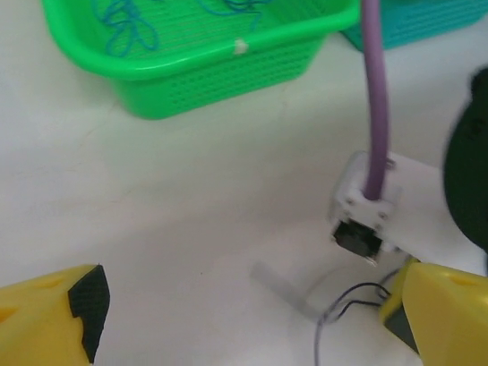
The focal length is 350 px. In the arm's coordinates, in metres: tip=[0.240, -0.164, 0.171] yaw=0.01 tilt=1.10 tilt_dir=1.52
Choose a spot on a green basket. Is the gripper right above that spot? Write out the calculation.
Green basket: at (231, 80)
Spot straight below the gripper: (225, 358)
Offset right in the image: about -0.005 m
Offset up in the image: about 0.204 m
Image right, in the arm's axes = (cos(yaw), sin(yaw)) = (cos(0.01), sin(0.01)) = (1.000, 0.010)
Image up, in the arm's axes = (-sin(yaw), cos(yaw)) = (-0.010, 1.000)
Move = offset right * image right + offset up * image up = -0.005 * (1.000, 0.010) + 0.204 * (-0.010, 1.000) = (-0.007, 0.204) m
Goal = tip + move = (0.240, -0.164) + (-0.007, 0.204) = (0.233, 0.040) m
Length of the move = sqrt((-0.007)^2 + 0.204^2) = 0.204 m
Lined up (within 0.02 m)? 0.204 >= 0.02, so no
